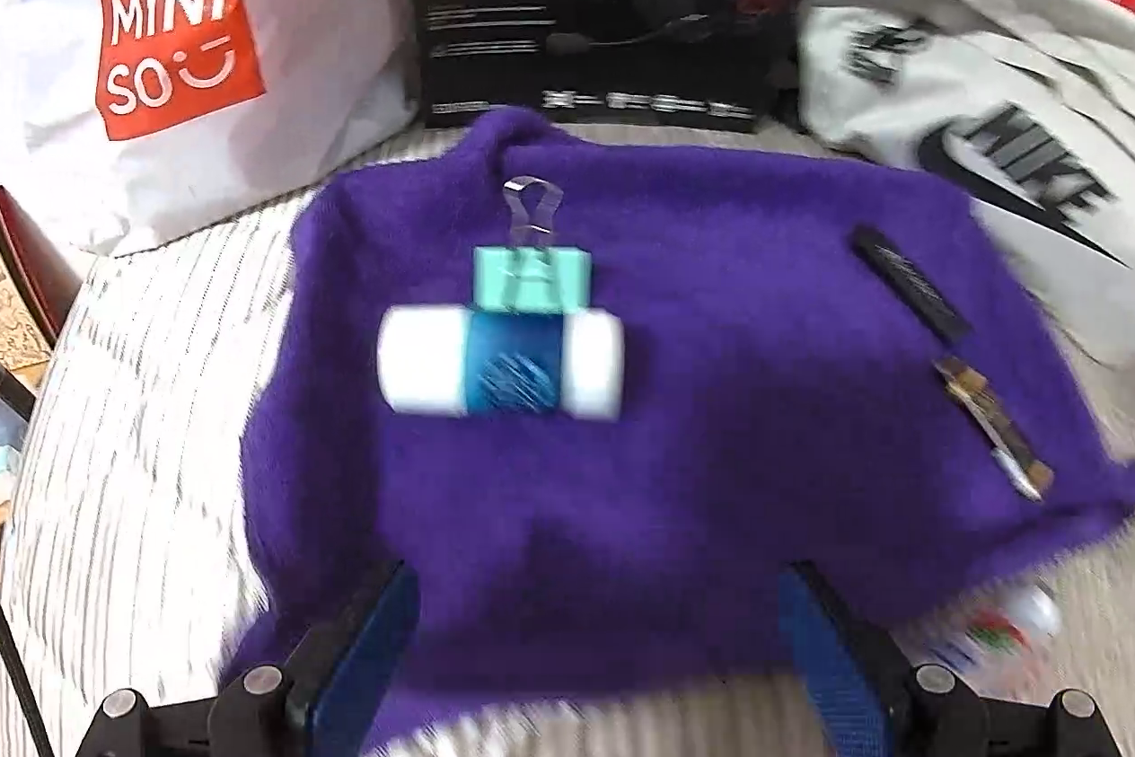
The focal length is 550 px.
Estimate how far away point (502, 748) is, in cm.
14.6
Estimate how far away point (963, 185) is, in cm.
24.4
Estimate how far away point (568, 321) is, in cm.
17.4
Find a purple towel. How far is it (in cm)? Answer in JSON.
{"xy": [787, 416], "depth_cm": 20.4}
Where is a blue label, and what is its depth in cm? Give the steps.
Pixel: (514, 351)
Opposite edges: (463, 362), (561, 367)
Apparent size = √((561 − 463)² + (367 − 362)²) = 98 px
True size ≈ 3.1 cm
Distance from the camera = focal length × true size ÷ apparent size = 550 × 3.1 ÷ 98 = 17.4 cm
